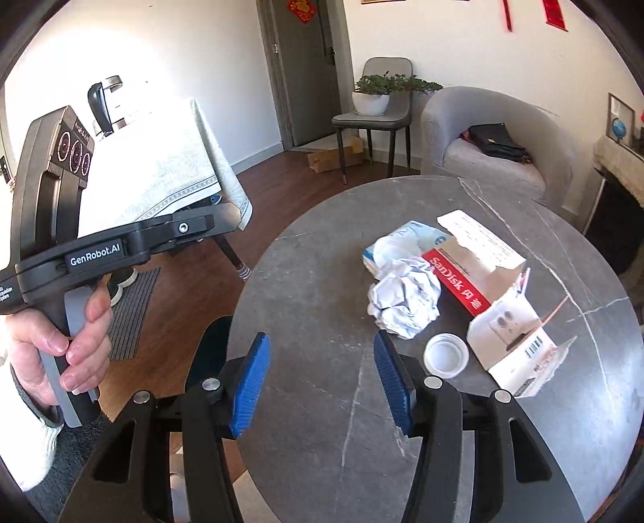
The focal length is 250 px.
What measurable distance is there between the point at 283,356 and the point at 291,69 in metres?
2.57

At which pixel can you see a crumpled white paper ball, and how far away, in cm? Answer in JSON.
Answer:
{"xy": [404, 300], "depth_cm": 14.8}

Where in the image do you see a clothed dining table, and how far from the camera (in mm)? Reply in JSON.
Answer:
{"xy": [160, 177], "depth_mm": 499}

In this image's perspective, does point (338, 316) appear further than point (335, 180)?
No

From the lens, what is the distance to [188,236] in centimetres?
12.3

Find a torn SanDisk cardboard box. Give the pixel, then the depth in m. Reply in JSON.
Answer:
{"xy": [483, 274], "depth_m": 0.165}

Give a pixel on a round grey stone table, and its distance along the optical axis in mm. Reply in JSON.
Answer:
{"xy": [322, 281], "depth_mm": 215}

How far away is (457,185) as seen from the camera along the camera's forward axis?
32.1 centimetres

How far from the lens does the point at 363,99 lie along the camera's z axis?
1128mm

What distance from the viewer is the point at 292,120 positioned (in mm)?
2090

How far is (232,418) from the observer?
0.06m

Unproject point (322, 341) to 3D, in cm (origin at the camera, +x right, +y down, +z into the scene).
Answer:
(0.1, 5.1, 17.3)

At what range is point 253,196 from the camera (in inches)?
61.51

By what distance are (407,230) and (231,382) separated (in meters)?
0.20

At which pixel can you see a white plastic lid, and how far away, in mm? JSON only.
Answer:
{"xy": [446, 355], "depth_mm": 149}

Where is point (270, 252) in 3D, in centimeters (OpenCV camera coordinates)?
(-5.3, -1.9, 25.3)

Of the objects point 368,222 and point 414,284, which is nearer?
point 414,284

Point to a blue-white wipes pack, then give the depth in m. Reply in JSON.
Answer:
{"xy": [407, 239], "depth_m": 0.213}

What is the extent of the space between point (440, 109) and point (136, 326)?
5.334 ft

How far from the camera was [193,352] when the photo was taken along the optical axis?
0.76 meters

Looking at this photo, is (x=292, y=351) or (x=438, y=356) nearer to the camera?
(x=438, y=356)

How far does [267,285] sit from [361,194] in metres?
0.18

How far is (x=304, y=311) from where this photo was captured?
195mm
